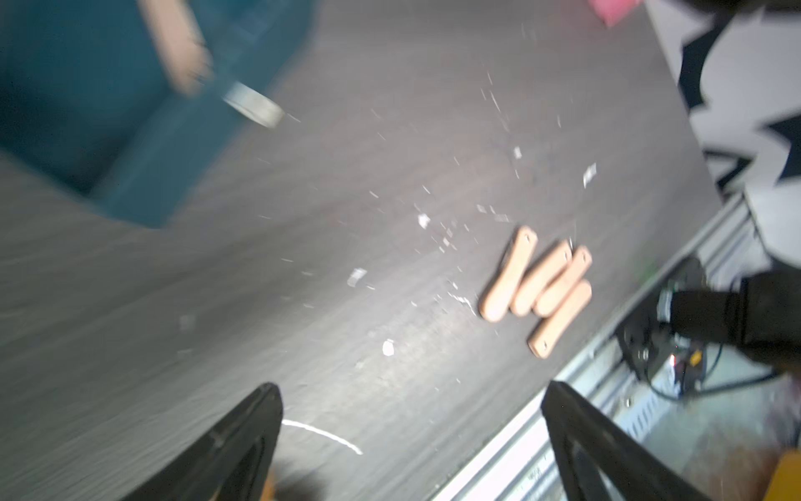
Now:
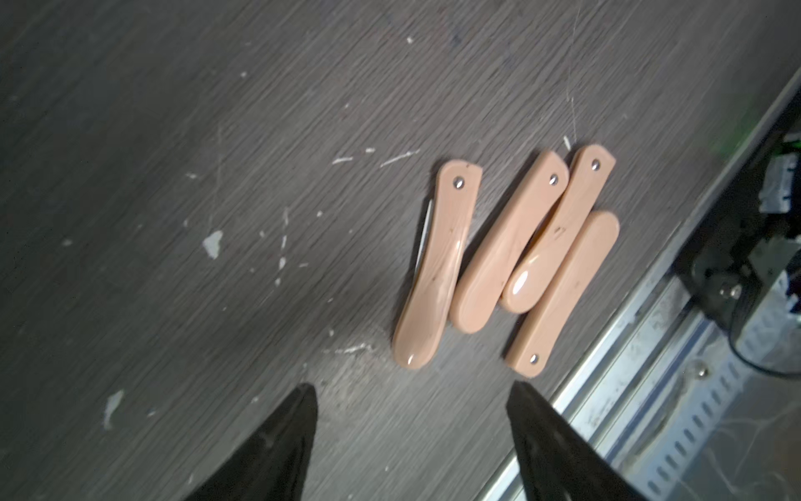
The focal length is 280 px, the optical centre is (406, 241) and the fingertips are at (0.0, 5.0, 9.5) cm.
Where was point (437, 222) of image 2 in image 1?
[516, 251]
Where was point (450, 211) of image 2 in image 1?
[522, 248]
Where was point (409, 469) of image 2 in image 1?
[468, 387]
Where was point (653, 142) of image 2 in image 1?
[609, 260]
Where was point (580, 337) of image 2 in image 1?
[566, 350]
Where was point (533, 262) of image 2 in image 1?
[551, 291]
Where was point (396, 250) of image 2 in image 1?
[491, 259]
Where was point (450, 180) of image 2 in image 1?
[524, 234]
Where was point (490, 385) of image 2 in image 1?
[518, 356]
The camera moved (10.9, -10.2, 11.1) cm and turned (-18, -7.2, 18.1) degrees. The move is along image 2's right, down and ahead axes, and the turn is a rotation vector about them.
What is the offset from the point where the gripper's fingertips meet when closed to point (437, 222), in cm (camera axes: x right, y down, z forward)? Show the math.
Match in image 1: (516, 251)
Lens distortion: small
Corrected for the turn = (516, 251) rotated by (18, 7.2, -18.1) degrees = (549, 114)
Disparity in x = 549 - 437 = 112 px
Pixels from centre = 549 - 406 = 143 px
Depth = (focal length * move right - pixels from centre * move ahead) / disparity = (280 * 10.9 - 143 * 11.1) / 112 = (3052 - 1587.3) / 112 = 1464.7 / 112 = 13.1 cm
Right of the camera = (x - centre x) * depth / focal length = (437 - 406) * 13.1 / 280 = 1.5 cm
Down from the camera = (y - centre y) * depth / focal length = (222 - 241) * 13.1 / 280 = -0.9 cm
Offset = (right, down, depth) - fingertips = (1.5, -0.9, 13.1) - (0.0, 5.0, 9.5) = (1.5, -5.9, 3.6) cm
Is that point where the fingertips would close? no
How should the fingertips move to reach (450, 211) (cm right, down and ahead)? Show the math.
Match in image 1: (522, 248)
Lens distortion: small
Corrected for the turn = (522, 248) rotated by (18, 7.2, -18.1) degrees = (556, 108)
Disparity in x = 556 - 450 = 106 px
Pixels from centre = 556 - 406 = 150 px
Depth = (focal length * move right - pixels from centre * move ahead) / disparity = (280 * 10.9 - 150 * 11.1) / 106 = (3052 - 1665) / 106 = 1387 / 106 = 13.1 cm
Right of the camera = (x - centre x) * depth / focal length = (450 - 406) * 13.1 / 280 = 2.1 cm
Down from the camera = (y - centre y) * depth / focal length = (211 - 241) * 13.1 / 280 = -1.4 cm
Offset = (right, down, depth) - fingertips = (2.1, -1.4, 13.1) - (0.0, 5.0, 9.5) = (2.1, -6.4, 3.6) cm
Is that point where the fingertips would close? no
